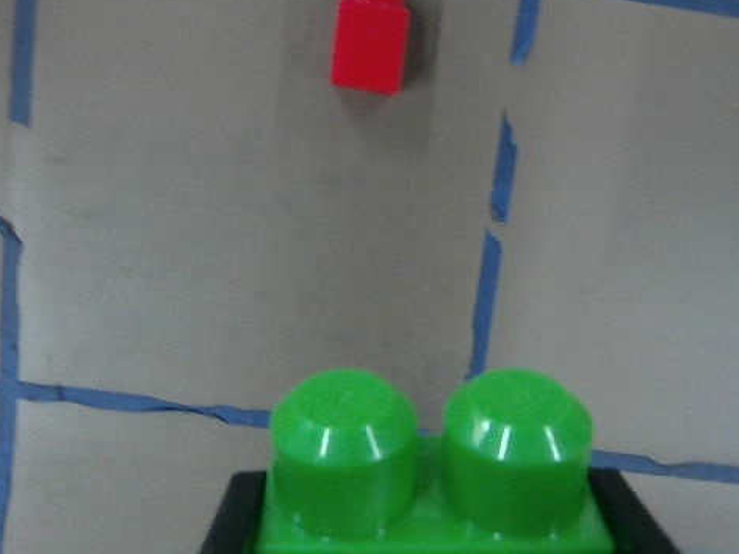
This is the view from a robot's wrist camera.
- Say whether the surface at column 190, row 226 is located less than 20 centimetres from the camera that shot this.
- no
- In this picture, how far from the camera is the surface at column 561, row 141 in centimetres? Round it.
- 36 centimetres
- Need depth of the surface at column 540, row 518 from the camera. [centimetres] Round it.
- 13 centimetres
